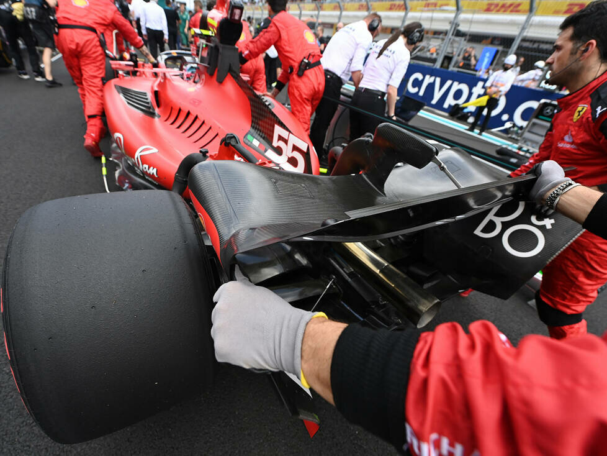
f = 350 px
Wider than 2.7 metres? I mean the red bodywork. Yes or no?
no

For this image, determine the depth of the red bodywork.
approximately 2.19 metres

